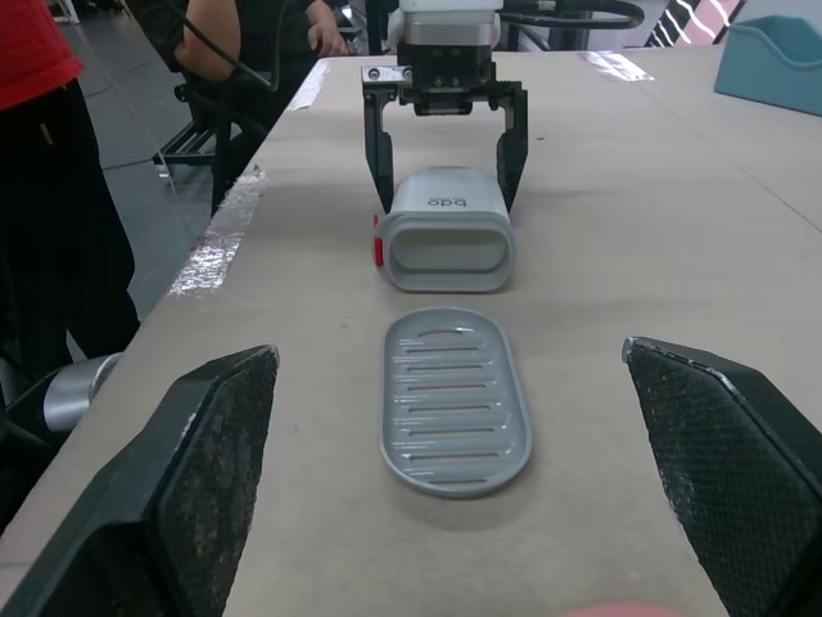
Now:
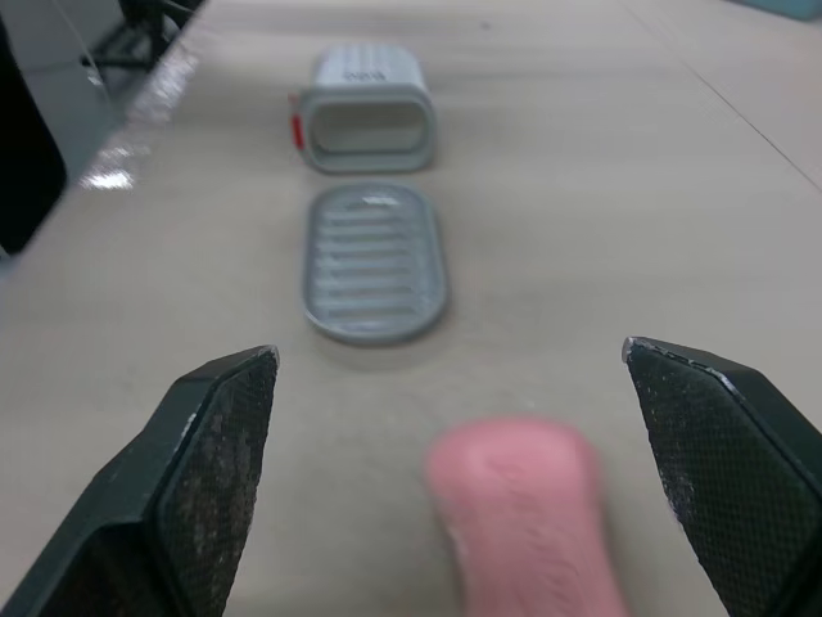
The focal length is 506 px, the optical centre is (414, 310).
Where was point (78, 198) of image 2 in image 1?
[158, 315]
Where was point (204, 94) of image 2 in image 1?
[279, 210]
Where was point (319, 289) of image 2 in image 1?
[396, 429]
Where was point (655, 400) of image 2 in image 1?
on the gripper
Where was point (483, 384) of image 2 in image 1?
[581, 552]
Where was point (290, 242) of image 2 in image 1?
[365, 371]
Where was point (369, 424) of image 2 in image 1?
[458, 599]
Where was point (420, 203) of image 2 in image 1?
[496, 332]
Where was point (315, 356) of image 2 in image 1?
[396, 508]
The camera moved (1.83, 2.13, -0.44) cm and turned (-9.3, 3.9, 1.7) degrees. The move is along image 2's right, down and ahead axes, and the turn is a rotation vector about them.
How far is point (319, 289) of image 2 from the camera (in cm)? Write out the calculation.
In image 1: (396, 429)
Lens distortion: small
With the camera's turn undone = (396, 429) rotated by (9.3, -3.9, -1.7) degrees = (364, 346)
Disparity in y = 346 - 289 = 57 px
Pixels from centre = 346 - 310 = 36 px
Depth = (focal length * move down - pixels from centre * move ahead) / disparity = (506 * 2.13 - 36 * (-0.44)) / 57 = (1077.78 - (-15.84)) / 57 = 1093.62 / 57 = 19.2 cm
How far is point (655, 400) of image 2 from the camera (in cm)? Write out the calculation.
In image 1: it moves with the camera, so can't triangulate
Depth ~ 8.8 cm
